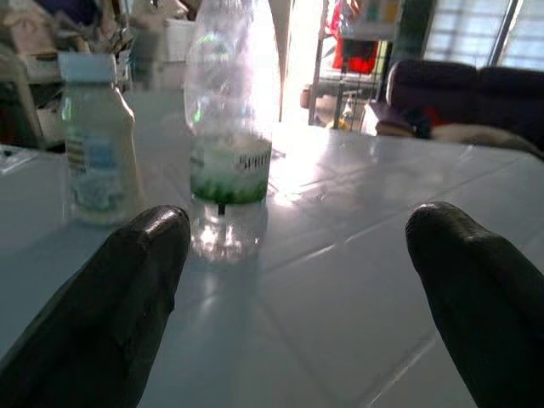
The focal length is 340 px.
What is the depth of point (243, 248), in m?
0.26
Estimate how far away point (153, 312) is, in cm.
7.4
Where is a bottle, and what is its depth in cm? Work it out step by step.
Location: (97, 119)
Edges: (89, 54), (109, 223)
Size in the image = √((109 − 89)² + (223 − 54)²) = 170 px
Actual size ≈ 13.2 cm
Depth = focal length × actual size ÷ size in the image = 340 × 13.2 ÷ 170 = 26.4 cm
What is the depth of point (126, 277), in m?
0.06
